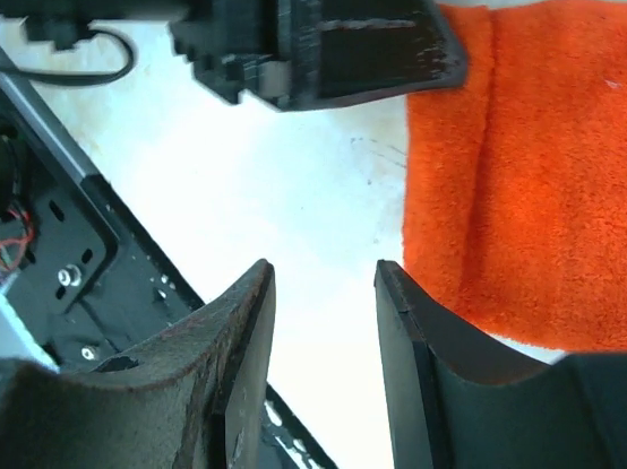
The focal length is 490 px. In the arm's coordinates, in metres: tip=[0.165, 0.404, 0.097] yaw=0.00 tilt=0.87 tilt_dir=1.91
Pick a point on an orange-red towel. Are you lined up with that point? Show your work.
Orange-red towel: at (611, 215)
Going straight down, the gripper lands at: (399, 234)
Gap right in the image ~ 0.084 m
Gap up in the image ~ 0.013 m
Image right, in the arm's axes = (cos(yaw), sin(yaw)) = (cos(0.00), sin(0.00)) = (1.000, 0.000)
Image up, in the arm's axes = (-sin(yaw), cos(yaw)) = (0.000, 1.000)
Move = gap right * image right + gap up * image up = 0.084 * (1.000, 0.000) + 0.013 * (0.000, 1.000) = (0.084, 0.013) m
Goal = tip + move = (0.165, 0.404) + (0.084, 0.013) = (0.249, 0.417) m
Distance to move = sqrt(0.084**2 + 0.013**2) = 0.085 m
Lined up (within 0.02 m)? 0.085 >= 0.02, so no
